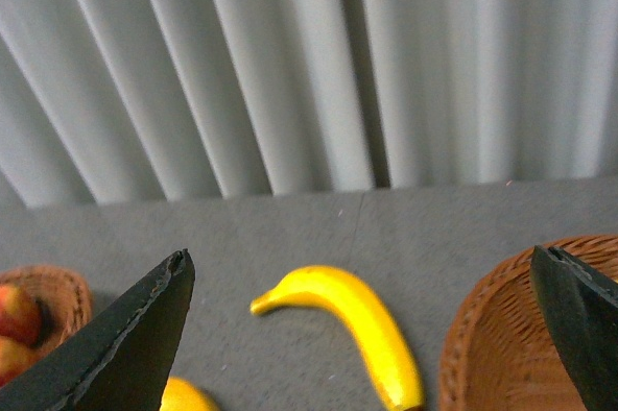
<question>Which item is farther from the fingertips of the robot's gripper, the banana located at (329, 288) or the red apple located at (8, 312)? Return JSON.</question>
<answer>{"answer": "red apple"}</answer>
<question>Compared with the banana located at (329, 288), is the wicker basket located at (500, 364) down or up in the picture? Return JSON.</question>
<answer>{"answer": "down"}</answer>
<question>As the image shows it, is the red apple located at (8, 312) left or right of the wicker basket located at (500, 364)? Return JSON.</question>
<answer>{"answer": "left"}</answer>
